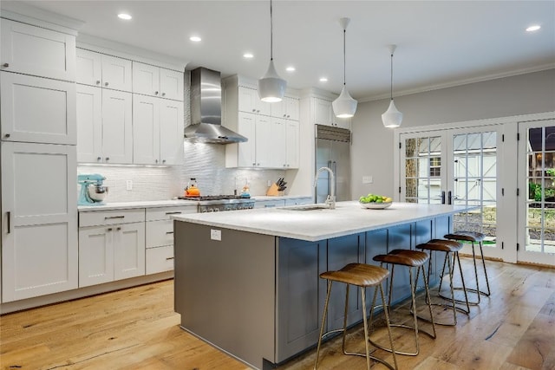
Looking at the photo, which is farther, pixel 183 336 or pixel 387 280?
pixel 387 280

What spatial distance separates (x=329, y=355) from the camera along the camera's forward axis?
237cm

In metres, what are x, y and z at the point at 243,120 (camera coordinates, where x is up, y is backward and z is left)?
(0.95, -5.39, 0.50)

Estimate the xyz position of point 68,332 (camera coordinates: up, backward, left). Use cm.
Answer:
(-111, -277, 157)

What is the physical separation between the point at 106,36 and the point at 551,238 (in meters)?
5.94

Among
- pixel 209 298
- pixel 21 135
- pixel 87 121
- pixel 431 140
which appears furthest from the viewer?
pixel 431 140

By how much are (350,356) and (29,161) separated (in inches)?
121

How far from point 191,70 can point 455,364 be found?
4497 mm

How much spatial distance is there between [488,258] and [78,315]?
5.23 m

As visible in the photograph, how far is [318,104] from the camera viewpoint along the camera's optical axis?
20.4 ft

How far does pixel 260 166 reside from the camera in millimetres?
5660

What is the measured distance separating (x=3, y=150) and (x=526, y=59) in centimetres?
576

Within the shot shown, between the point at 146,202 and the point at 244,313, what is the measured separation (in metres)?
2.55

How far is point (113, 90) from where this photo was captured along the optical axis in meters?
4.04

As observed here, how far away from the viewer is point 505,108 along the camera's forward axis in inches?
203

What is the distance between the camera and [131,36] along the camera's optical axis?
387 cm

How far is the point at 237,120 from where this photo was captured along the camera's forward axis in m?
5.34

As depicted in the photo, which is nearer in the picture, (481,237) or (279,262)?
(279,262)

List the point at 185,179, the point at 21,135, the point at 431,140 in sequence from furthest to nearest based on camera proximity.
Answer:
the point at 431,140, the point at 185,179, the point at 21,135

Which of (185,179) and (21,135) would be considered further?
(185,179)

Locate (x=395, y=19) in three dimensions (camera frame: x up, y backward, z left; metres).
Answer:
(1.56, -3.47, -1.11)

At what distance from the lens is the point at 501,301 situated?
346 centimetres

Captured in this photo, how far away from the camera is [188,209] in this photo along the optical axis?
433cm
